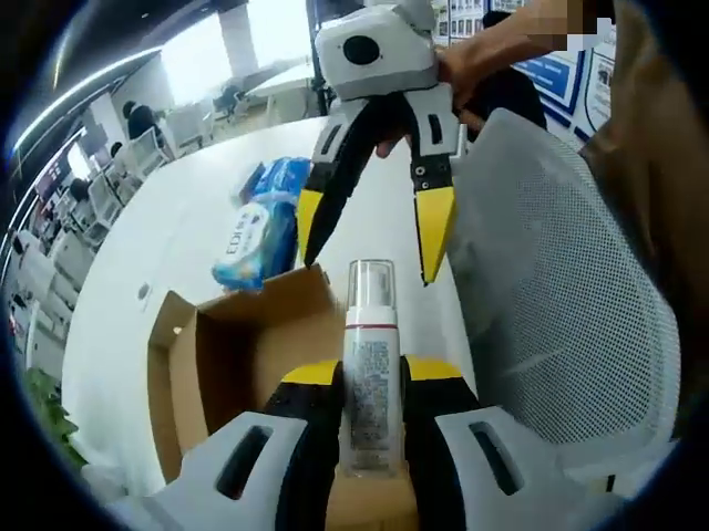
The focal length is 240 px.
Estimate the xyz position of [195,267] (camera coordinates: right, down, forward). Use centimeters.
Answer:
(-31.6, 2.0, 35.6)

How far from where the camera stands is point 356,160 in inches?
6.29

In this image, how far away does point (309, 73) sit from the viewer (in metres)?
1.785

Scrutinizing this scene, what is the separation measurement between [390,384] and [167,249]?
1.823 feet

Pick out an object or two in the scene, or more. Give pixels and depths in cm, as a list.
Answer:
- spray bottle (369, 361): 10.2 cm

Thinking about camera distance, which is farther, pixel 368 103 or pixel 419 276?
pixel 419 276

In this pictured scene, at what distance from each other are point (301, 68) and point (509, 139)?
3.450 meters

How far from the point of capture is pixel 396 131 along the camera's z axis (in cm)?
16.4

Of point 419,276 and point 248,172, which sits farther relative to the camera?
point 248,172

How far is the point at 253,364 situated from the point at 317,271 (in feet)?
0.508

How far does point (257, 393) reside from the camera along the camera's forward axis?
0.227 meters

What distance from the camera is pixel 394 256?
0.340m

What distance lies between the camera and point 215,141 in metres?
2.756

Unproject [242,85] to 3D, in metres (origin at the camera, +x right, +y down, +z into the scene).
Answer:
(-2.334, -3.255, 3.127)

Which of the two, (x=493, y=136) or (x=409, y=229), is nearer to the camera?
(x=493, y=136)

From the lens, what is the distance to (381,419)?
84 millimetres

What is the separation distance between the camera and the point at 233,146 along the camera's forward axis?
68.6 cm

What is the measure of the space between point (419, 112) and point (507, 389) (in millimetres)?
272
